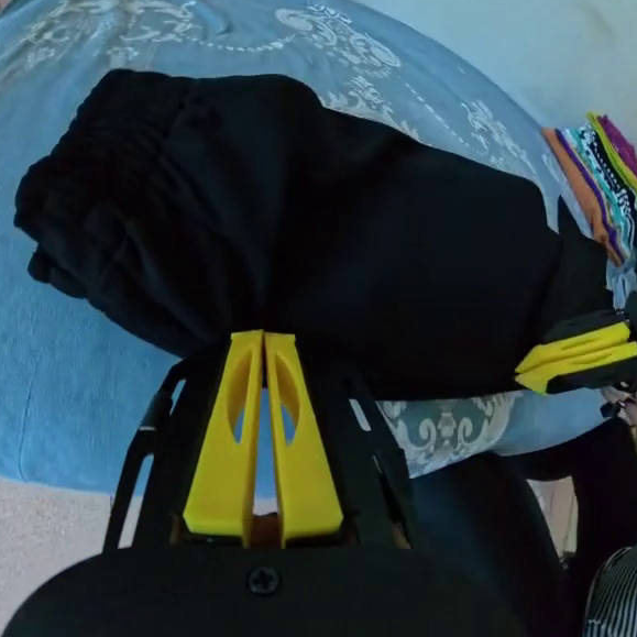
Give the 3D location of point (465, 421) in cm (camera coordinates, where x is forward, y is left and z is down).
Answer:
(26.8, -14.2, 9.3)

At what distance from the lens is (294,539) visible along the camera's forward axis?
0.187 feet

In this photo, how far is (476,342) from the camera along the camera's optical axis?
279 mm

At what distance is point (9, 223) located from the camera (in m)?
0.151

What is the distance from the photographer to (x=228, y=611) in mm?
36

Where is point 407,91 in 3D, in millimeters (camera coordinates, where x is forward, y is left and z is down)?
(450, -167, -387)

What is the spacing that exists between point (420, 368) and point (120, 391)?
223 mm

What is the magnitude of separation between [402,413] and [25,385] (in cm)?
27.2

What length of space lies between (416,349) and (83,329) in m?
0.246

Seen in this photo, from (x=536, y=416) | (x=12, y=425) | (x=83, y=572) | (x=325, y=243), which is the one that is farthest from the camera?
(x=536, y=416)

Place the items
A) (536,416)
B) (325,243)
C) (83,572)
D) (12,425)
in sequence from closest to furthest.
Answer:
(83,572), (12,425), (325,243), (536,416)

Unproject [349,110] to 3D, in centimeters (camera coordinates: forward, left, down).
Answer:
(36.0, -5.0, -27.1)

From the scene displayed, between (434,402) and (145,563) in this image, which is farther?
(434,402)

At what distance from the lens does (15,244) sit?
150 millimetres

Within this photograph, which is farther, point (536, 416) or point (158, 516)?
point (536, 416)

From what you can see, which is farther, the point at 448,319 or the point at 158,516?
the point at 448,319

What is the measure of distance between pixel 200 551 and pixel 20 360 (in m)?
0.190

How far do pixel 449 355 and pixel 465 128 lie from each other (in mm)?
491

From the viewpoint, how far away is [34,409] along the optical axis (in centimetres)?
13.2

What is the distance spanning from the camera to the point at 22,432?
0.126 m

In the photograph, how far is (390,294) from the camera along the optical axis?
243 millimetres

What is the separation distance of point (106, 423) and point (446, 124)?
2.043 feet

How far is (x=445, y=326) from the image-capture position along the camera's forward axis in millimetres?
263
